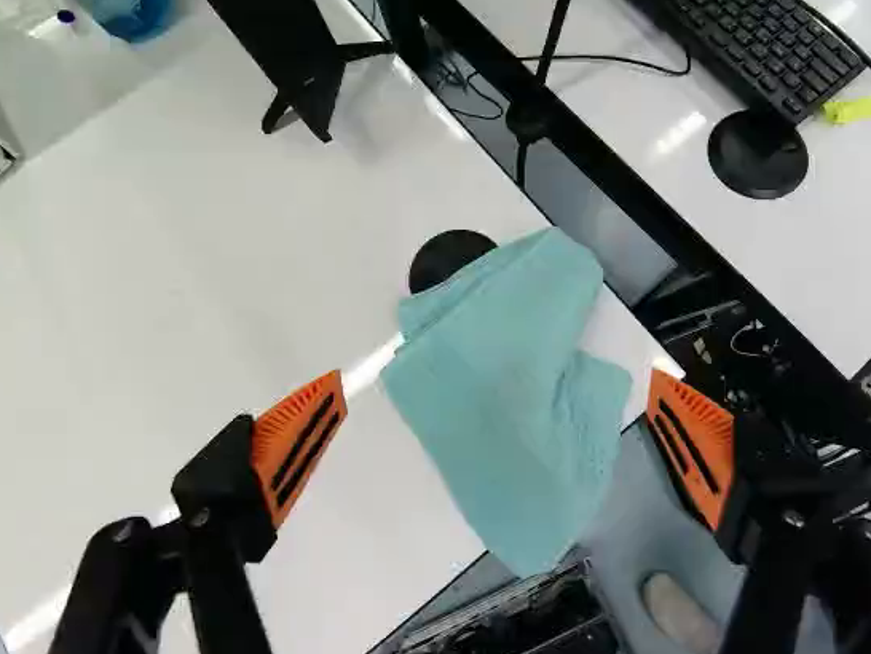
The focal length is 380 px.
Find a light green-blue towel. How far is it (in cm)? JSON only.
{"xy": [516, 377], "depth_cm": 28.7}
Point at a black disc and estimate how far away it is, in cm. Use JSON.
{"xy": [450, 260], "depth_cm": 34.2}
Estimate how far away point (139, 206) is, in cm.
36.4
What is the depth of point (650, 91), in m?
0.364
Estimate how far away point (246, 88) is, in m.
0.388
